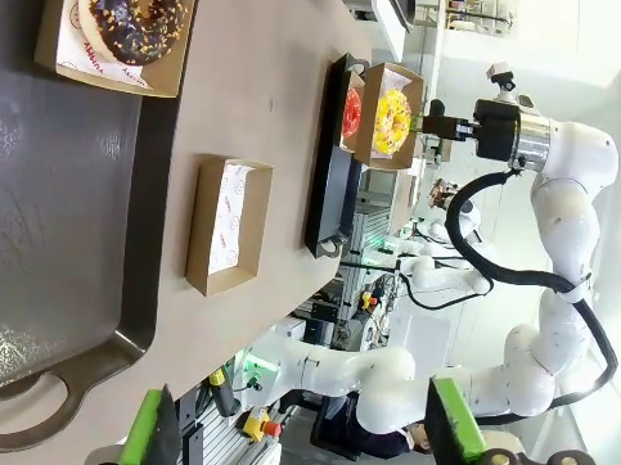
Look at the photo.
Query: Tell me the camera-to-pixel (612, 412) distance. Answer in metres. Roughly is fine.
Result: 2.60
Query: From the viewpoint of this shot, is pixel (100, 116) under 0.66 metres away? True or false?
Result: true
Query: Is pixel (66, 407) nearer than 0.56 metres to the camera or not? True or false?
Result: true
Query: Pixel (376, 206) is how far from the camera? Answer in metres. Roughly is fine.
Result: 3.02
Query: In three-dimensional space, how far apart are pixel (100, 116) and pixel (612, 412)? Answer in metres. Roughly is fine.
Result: 3.49
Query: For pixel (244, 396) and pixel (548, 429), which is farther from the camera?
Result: pixel (548, 429)
